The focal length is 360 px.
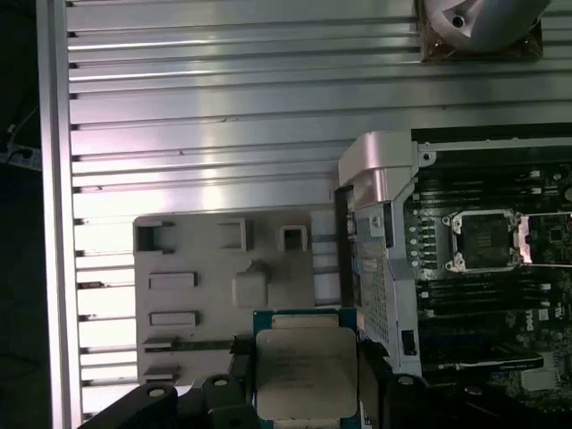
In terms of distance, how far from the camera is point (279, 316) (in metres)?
0.153

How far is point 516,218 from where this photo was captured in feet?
1.407

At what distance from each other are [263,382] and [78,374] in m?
0.391

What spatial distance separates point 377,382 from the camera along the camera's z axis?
11.8 centimetres

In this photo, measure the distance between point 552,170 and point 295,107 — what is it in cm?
33.2

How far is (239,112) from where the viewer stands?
17.66 inches

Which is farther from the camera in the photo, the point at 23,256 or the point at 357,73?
the point at 23,256

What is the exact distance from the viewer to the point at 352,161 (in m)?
0.326

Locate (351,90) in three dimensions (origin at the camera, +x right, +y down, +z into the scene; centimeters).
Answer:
(8.6, -16.6, 45.4)

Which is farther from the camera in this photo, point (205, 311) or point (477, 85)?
point (477, 85)

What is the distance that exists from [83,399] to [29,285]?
1.022 meters

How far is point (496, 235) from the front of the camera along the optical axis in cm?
43.0

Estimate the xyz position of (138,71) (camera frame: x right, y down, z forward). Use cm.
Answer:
(-18.7, -19.0, 44.8)

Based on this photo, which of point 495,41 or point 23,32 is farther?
point 23,32

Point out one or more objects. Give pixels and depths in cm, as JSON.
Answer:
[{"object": "slatted metal table", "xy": [197, 98], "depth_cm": 44.8}]

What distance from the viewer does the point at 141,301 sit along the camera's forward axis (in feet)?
1.407

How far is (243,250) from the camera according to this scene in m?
0.398

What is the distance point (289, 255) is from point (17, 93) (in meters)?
1.363
